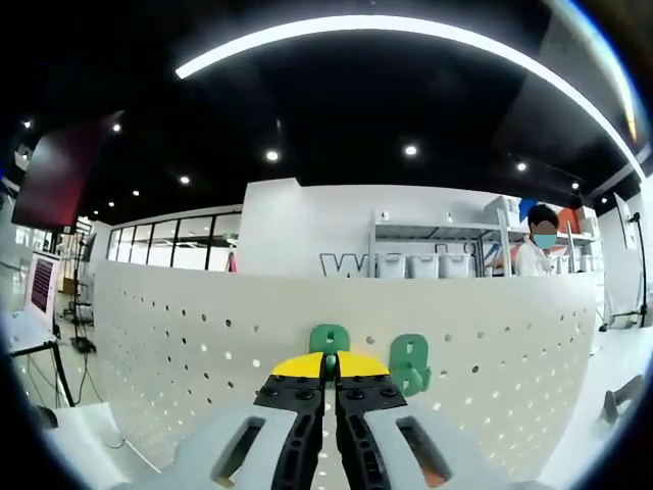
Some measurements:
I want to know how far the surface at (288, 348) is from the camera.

Approximately 0.132 m

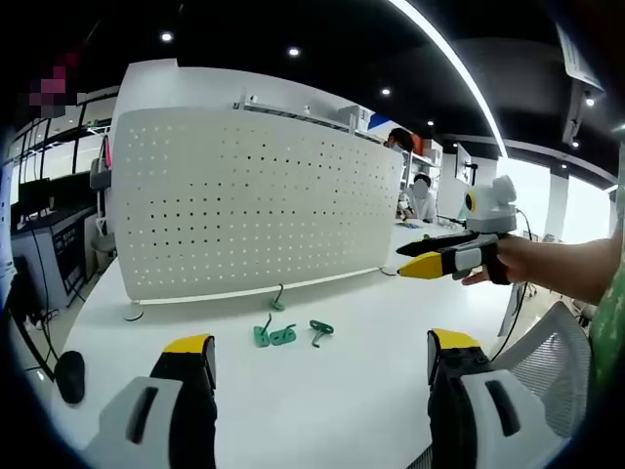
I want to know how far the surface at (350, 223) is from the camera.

Approximately 0.518 m

